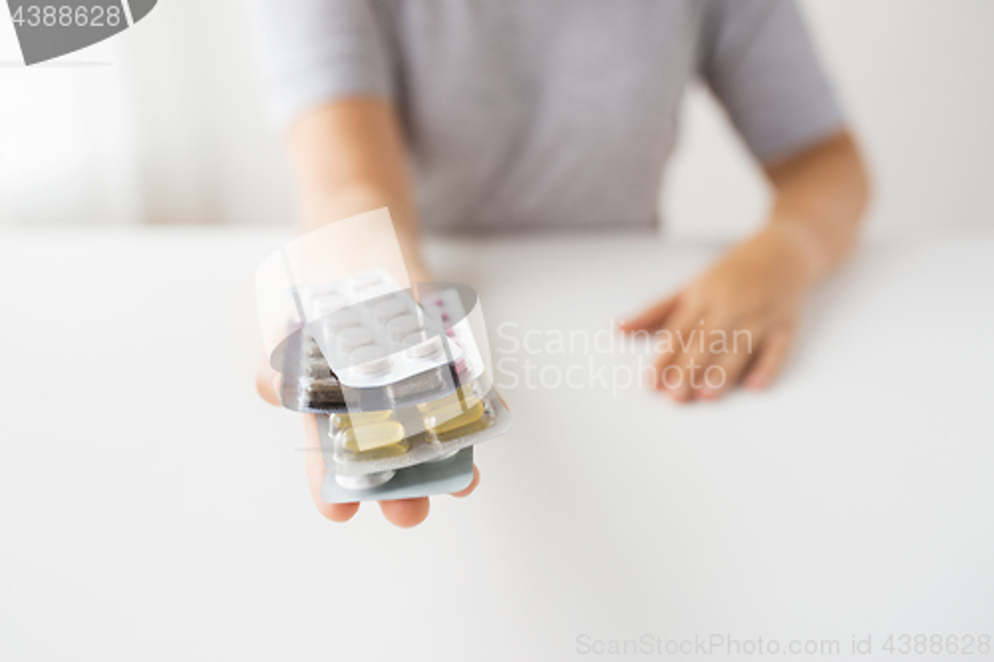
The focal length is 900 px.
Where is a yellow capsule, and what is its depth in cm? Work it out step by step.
Pixel: (372, 436)
Endpoints: (344, 440), (402, 430)
Size in pixels = sqrt((402 - 344)**2 + (440 - 430)**2) = 59 px
Actual size ~ 2.1 cm
Depth = focal length * actual size / size in pixels = 900 * 2.1 / 59 = 32.0 cm
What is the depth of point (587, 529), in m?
0.386
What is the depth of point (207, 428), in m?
0.431
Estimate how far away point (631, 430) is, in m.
0.438
